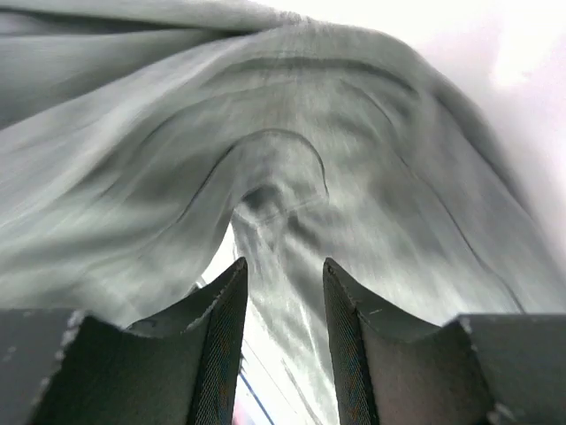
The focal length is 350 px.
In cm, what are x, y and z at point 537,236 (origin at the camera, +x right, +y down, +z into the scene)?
(9.9, 0.8, 13.8)

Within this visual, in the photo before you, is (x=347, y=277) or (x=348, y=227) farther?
(x=348, y=227)

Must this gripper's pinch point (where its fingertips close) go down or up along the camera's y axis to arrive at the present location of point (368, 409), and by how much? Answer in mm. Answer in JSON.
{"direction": "down", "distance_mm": 22}

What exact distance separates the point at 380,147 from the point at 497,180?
0.167 ft

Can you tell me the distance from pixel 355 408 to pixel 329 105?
0.127 meters

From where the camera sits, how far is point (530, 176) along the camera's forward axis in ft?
0.444

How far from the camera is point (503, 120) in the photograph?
0.136m

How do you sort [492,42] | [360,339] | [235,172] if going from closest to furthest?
[360,339] → [492,42] → [235,172]

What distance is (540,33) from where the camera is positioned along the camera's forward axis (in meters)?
0.118

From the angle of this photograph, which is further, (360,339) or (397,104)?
(397,104)

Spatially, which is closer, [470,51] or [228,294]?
[228,294]

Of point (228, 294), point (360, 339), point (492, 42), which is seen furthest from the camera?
point (492, 42)

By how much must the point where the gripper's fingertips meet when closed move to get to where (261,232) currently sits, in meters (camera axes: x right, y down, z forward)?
(-0.020, -0.005, 0.092)

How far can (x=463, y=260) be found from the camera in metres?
0.152

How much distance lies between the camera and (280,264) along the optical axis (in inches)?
9.64

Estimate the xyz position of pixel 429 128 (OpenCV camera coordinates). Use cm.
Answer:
(5.9, -3.8, 14.8)

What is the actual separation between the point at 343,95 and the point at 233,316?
10.8cm

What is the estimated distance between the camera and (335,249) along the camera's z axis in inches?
7.92

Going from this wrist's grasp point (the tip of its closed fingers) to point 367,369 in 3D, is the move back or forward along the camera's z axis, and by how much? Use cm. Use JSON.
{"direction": "back", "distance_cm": 8.7}

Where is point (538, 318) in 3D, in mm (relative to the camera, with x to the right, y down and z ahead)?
(24, 10, 33)

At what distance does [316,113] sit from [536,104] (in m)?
0.088

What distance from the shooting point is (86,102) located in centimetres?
10.7

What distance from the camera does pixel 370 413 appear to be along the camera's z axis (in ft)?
0.227

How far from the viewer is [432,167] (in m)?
0.152

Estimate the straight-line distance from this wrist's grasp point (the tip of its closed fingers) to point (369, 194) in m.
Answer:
0.056

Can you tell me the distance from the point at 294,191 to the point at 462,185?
0.093 meters
